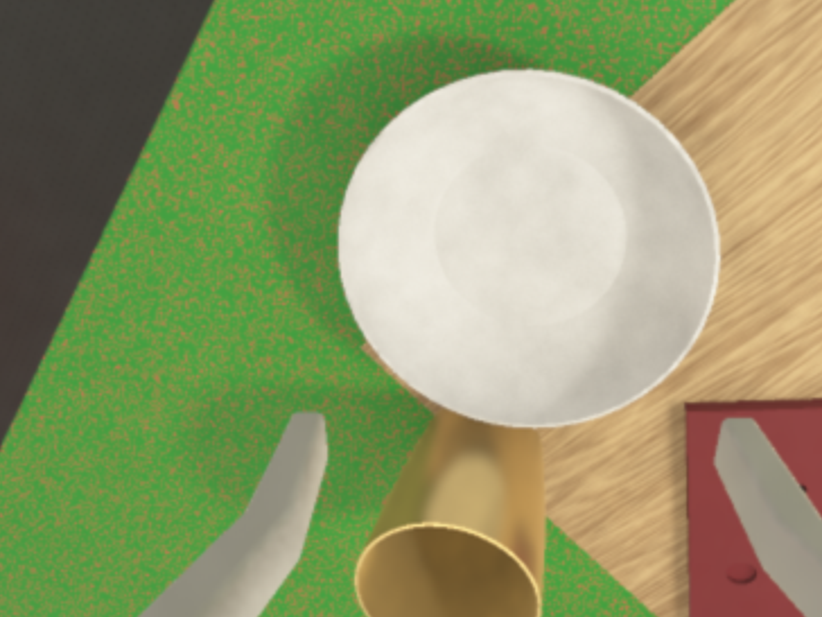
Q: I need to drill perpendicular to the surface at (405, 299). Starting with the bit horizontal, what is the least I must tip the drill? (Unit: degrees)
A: 54
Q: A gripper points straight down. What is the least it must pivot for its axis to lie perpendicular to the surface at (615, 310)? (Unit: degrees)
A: 27
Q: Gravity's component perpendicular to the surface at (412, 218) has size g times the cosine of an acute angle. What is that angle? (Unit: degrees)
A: 28
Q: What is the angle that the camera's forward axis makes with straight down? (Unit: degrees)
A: 29
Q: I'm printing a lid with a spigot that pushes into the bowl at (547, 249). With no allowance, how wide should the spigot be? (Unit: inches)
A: 6
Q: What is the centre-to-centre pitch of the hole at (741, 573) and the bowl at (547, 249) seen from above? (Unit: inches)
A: 8
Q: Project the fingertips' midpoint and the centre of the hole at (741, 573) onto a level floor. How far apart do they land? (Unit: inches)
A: 9
